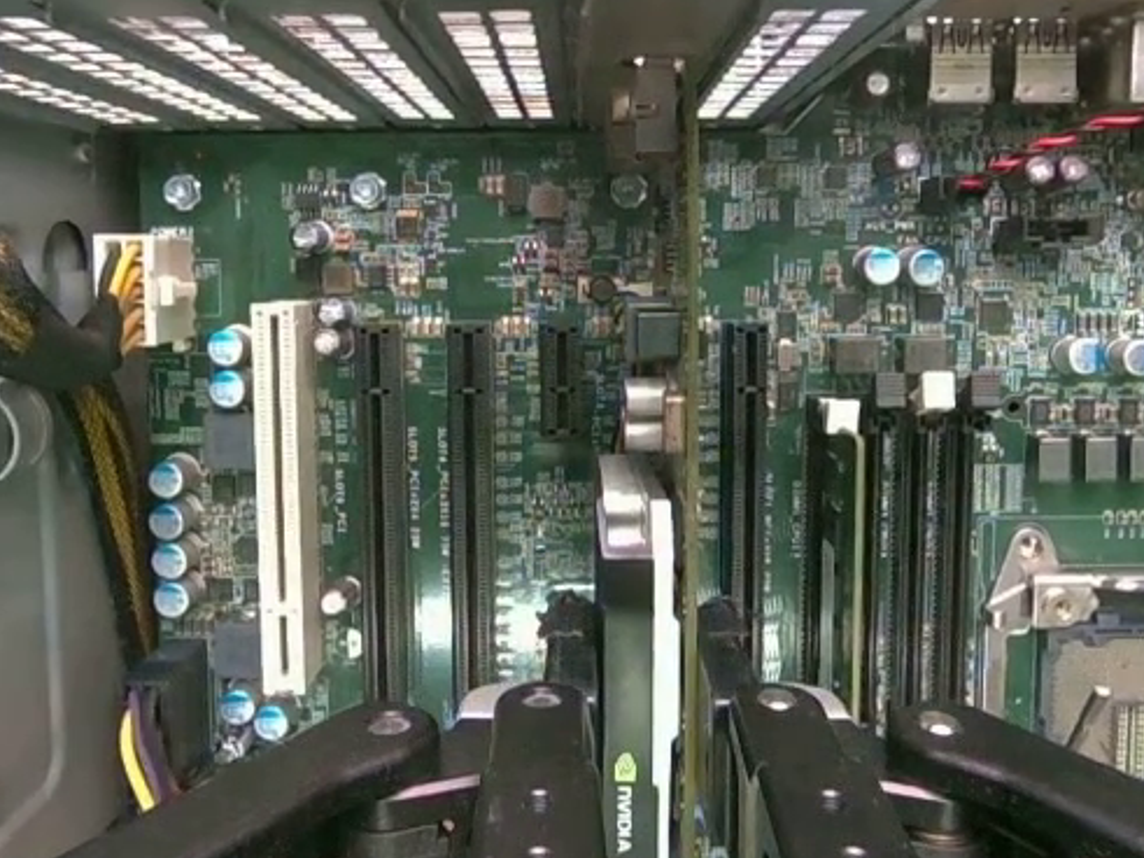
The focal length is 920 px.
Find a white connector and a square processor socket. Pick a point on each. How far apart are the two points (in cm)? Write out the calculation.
White connector: at (280, 481), depth ≈ 20.1 cm
Square processor socket: at (1142, 688), depth ≈ 21.2 cm
Offset in the image plane ≈ 20.4 cm
Depth offset = 21.2 − 20.1 = 1.1 cm
Distance = √(offset in the image plane² + depth offset²) = √(20.4² + 1.1²) = 20.4 cm
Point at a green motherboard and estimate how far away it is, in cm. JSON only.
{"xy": [478, 257], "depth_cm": 20.8}
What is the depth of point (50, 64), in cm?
13.5
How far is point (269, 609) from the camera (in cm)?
20.0
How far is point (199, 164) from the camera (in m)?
0.207
